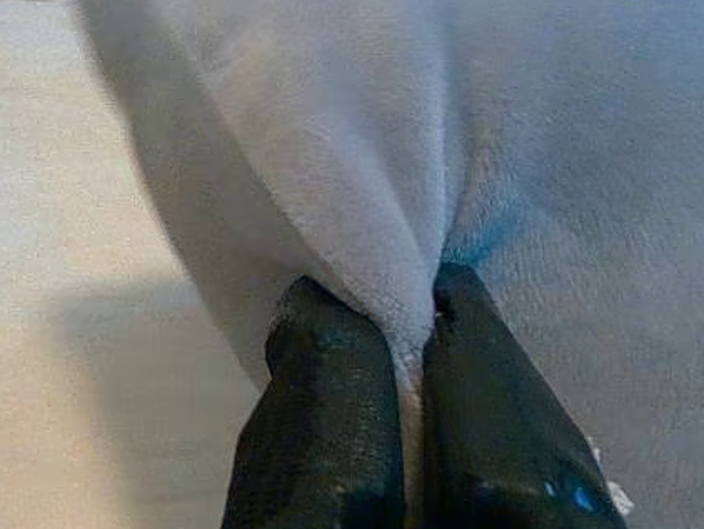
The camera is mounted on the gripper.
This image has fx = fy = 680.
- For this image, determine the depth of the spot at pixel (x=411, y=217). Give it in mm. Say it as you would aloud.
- Eighty-eight millimetres
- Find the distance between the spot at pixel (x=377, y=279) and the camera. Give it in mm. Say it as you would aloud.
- Eighty millimetres
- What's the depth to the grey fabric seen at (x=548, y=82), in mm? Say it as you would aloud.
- One hundred seven millimetres
